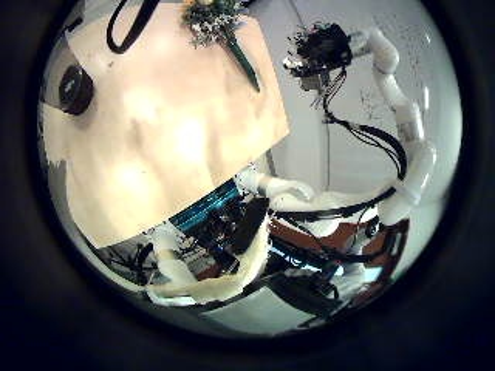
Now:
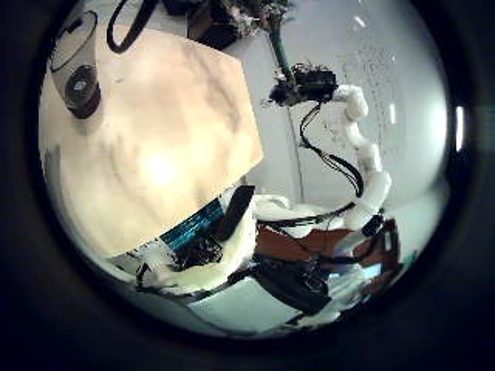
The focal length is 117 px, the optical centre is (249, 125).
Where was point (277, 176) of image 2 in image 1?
[303, 152]
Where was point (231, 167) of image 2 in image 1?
[251, 143]
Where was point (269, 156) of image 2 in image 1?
[296, 130]
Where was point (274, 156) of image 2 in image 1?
[301, 130]
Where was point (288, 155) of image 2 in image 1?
[317, 129]
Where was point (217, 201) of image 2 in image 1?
[232, 182]
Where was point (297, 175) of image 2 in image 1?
[325, 152]
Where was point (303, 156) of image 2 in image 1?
[334, 132]
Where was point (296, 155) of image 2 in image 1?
[325, 130]
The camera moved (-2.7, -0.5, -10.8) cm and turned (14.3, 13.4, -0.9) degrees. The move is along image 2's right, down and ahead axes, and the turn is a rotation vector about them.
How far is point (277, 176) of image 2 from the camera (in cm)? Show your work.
Match in image 1: (303, 152)
Lens distortion: small
Corrected for the turn = (303, 152) rotated by (-14.3, -13.4, 0.9) degrees = (275, 183)
Parallax in y = 183 − 176 = 7 px, too small to triangulate
Depth by eye ≈ 130.4 cm
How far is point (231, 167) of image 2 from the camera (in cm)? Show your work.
Match in image 1: (251, 143)
Lens distortion: small
Corrected for the turn = (251, 143) rotated by (-14.3, -13.4, 0.9) degrees = (222, 176)
Parallax in x = 222 − 231 = -9 px, too small to triangulate
Depth by eye ≈ 56.5 cm
